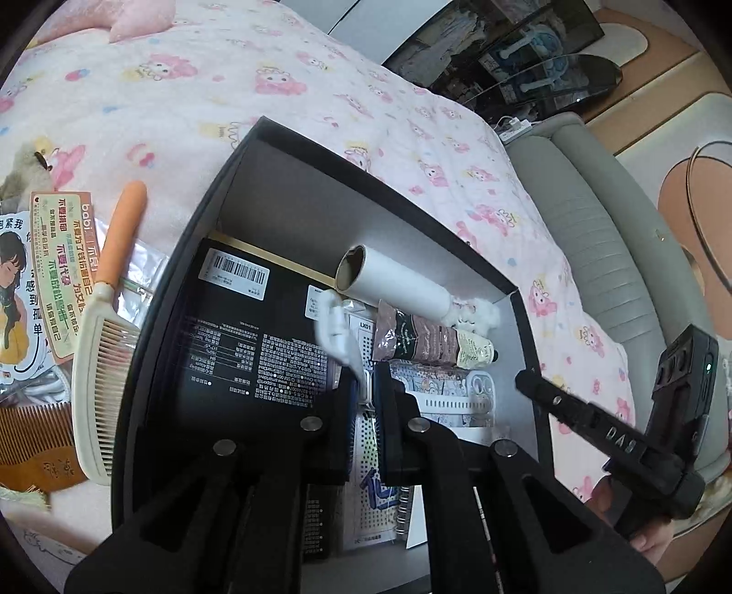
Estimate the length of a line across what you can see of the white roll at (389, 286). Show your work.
Physical size ≈ 10.4 cm
Edge pixels: (340, 262), (445, 314)
Apparent size = √((445 - 340)² + (314 - 262)²) = 117 px
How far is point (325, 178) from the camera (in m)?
0.173
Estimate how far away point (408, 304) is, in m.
0.229
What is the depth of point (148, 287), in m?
0.146
